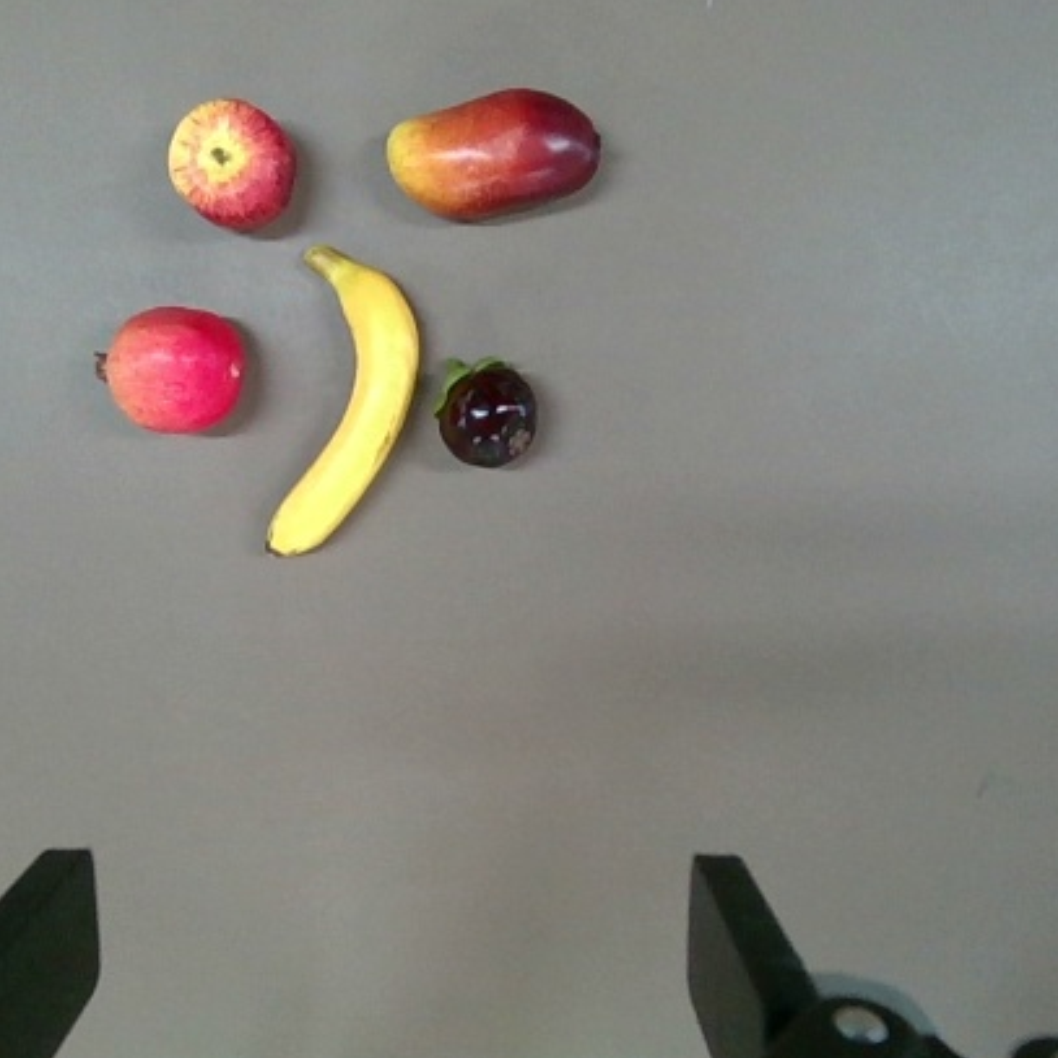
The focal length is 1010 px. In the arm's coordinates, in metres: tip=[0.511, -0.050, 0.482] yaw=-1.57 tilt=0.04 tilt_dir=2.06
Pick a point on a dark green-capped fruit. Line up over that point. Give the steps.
Dark green-capped fruit: pixel (484, 412)
Where the gripper would land: (465, 542)
Gap right in the image ≈ 0.014 m
Gap up in the image ≈ 0.083 m
Image right, in the arm's axes = (cos(yaw), sin(yaw)) = (cos(-1.57), sin(-1.57)) = (0.001, -1.000)
Image up, in the arm's axes = (-sin(yaw), cos(yaw)) = (1.000, 0.001)
Move = gap right × image right + gap up × image up = 0.014 × (0.001, -1.000) + 0.083 × (1.000, 0.001) = (0.083, -0.014) m
Goal = tip + move = (0.511, -0.050) + (0.083, -0.014) = (0.594, -0.064) m
Distance to move = √(0.083² + (-0.014)²) = 0.084 m
Already lined up (within 0.02 m)? 0.084 ≥ 0.02, so no
